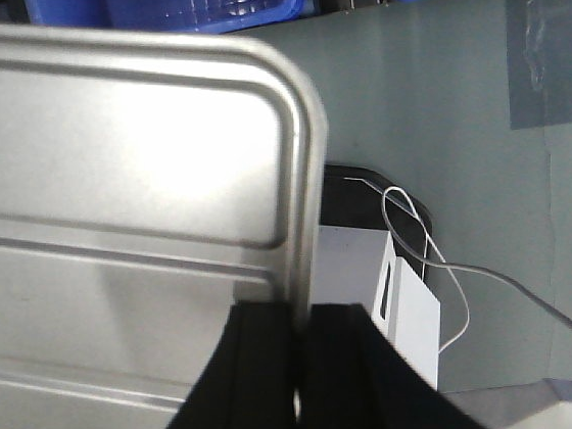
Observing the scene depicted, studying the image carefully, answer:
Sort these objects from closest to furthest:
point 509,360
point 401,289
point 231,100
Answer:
point 231,100 → point 401,289 → point 509,360

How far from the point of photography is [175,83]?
4.45 inches

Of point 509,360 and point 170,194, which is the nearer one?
point 170,194

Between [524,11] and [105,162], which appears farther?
[524,11]

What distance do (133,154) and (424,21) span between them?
0.92 metres

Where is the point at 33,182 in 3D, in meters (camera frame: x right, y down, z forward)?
(-0.062, -0.008, 0.125)

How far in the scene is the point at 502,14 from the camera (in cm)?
90.5

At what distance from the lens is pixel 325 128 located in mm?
117

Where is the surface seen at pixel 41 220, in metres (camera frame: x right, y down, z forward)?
(-0.061, 0.001, 0.127)

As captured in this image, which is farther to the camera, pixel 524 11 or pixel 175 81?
pixel 524 11

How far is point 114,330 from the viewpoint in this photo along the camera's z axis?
0.447 feet

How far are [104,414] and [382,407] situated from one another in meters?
0.10

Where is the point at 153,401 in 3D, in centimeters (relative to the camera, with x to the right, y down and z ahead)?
(-3.8, 5.4, 14.7)

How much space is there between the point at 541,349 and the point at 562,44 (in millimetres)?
582

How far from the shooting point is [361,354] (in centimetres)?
9.7

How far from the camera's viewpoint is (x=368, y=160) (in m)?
0.94

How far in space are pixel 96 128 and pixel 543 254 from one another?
3.239 feet

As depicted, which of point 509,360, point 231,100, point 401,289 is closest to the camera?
point 231,100

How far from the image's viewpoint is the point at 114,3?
3.130 ft

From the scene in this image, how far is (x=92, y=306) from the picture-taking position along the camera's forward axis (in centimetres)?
13.4

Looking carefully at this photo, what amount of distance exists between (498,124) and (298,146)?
2.937 feet

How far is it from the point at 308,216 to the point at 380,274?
751 millimetres

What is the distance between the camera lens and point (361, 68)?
92.5cm
